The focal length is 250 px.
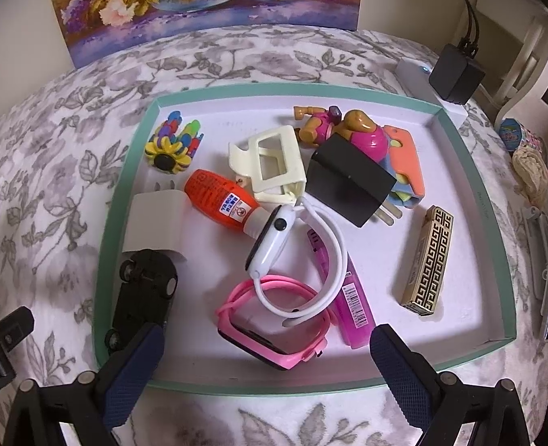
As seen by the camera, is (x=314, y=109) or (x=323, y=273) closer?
(x=323, y=273)

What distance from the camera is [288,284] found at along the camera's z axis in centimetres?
14.0

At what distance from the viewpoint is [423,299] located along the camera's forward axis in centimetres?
13.0

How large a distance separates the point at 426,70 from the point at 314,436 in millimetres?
401

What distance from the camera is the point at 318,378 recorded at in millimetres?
125

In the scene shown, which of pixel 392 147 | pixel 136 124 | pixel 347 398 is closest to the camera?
pixel 347 398

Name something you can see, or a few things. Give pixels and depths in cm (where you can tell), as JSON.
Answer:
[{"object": "black adapter", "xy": [455, 74]}, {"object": "pink watch", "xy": [276, 331], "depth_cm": 13.8}, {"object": "black plug", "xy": [348, 181], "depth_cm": 13.9}, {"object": "gold patterned bar", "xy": [427, 259], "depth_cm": 14.1}, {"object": "magenta highlighter", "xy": [355, 311], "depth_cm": 13.3}, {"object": "flower toy", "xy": [174, 145], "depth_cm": 16.3}]

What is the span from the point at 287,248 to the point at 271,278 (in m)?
0.03

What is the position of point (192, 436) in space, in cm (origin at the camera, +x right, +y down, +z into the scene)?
(-5.1, 13.2, 10.6)

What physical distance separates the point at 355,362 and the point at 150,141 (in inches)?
8.27

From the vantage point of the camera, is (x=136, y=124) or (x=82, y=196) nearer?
(x=82, y=196)

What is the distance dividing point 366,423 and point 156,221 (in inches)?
7.32

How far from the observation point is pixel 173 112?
0.17 m

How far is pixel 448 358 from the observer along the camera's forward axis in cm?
12.6

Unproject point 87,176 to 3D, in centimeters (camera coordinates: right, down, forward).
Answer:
(-18.7, -5.3, 19.7)

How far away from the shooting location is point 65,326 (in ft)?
0.44

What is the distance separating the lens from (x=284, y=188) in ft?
0.52

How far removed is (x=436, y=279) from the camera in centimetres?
13.6
